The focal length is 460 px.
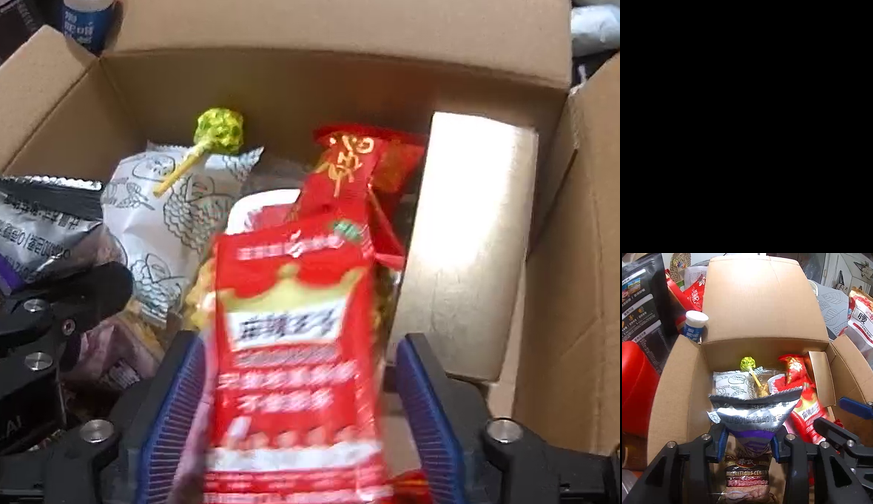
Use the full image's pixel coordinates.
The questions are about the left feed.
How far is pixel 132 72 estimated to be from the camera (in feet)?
0.704

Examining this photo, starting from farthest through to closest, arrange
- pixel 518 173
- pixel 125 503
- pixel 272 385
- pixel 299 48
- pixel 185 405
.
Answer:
pixel 299 48 > pixel 518 173 > pixel 272 385 > pixel 185 405 > pixel 125 503

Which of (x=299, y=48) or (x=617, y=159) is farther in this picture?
(x=299, y=48)

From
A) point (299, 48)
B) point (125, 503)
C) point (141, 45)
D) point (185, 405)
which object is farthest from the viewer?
point (141, 45)

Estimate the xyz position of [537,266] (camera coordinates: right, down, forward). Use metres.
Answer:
(0.099, 0.008, 0.180)

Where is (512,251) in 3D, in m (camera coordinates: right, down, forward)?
(0.074, 0.001, 0.156)

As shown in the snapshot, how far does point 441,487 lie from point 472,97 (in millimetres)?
149

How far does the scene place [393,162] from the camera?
0.181 meters

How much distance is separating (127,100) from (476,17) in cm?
18.7

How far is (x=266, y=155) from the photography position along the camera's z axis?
0.228m

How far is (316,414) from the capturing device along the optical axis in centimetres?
12.7

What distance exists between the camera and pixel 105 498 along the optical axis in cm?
6.4

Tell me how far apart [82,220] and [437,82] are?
5.61 inches

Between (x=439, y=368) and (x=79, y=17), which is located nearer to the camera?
(x=439, y=368)

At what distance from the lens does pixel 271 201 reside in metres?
0.196

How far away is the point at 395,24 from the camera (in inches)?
6.68

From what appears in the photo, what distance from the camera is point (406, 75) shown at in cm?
17.5

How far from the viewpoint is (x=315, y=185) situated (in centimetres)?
17.8

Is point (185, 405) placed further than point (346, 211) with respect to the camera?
No

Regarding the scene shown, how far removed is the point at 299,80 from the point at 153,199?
8.5 centimetres

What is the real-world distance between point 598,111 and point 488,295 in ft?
0.253

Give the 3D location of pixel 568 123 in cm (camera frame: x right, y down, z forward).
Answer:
(10.2, -4.9, 15.3)
